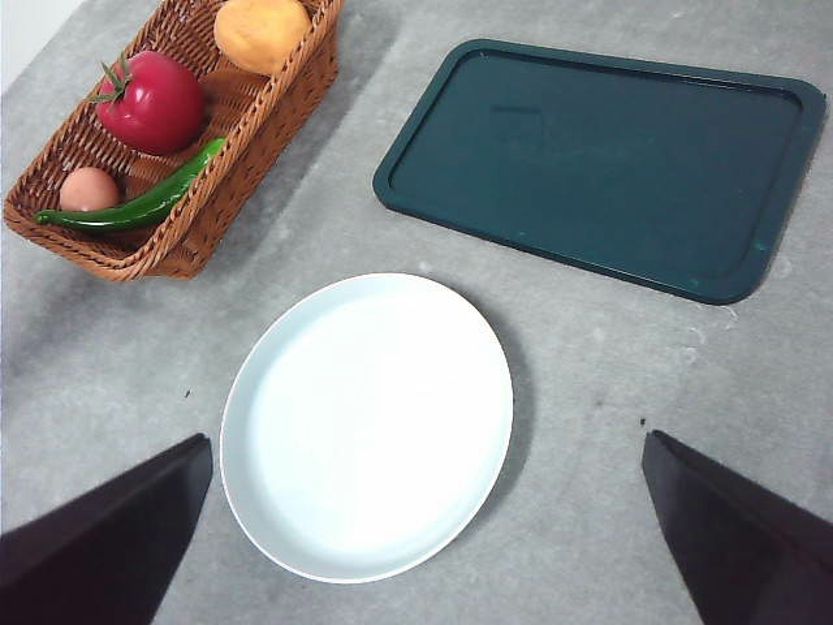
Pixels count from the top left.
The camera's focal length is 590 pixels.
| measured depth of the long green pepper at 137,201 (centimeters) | 45.5 |
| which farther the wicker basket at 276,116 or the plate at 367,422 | wicker basket |
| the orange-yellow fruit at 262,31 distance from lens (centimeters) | 46.4 |
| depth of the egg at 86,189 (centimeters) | 47.4 |
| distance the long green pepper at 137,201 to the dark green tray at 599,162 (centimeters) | 34.4 |
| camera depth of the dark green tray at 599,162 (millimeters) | 390 |
